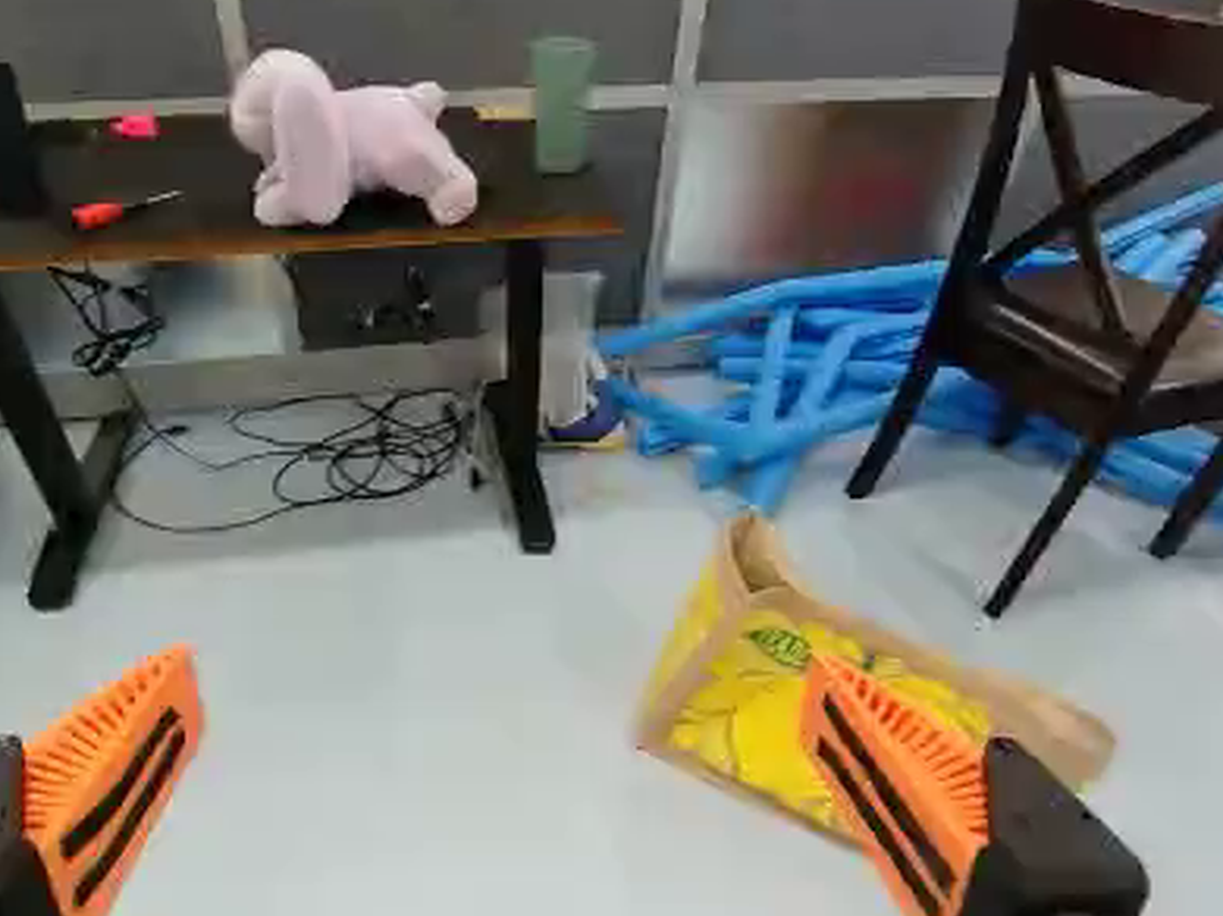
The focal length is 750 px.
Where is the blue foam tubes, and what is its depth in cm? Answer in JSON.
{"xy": [801, 381], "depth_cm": 173.8}
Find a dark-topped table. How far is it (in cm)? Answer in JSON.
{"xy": [537, 211], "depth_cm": 103.4}
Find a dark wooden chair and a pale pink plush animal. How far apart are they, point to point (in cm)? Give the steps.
Dark wooden chair: at (1152, 340), depth ≈ 100.3 cm
Pale pink plush animal: at (362, 145), depth ≈ 93.3 cm
Gap across the image ≈ 108.1 cm
Depth gap = 100.3 - 93.3 = 7.0 cm
Total distance = √(gap across the image² + depth gap²) = √(108.1² + 7.0²) = 108.3 cm
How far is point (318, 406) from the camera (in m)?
1.813
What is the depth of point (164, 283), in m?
1.603
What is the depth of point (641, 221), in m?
1.691
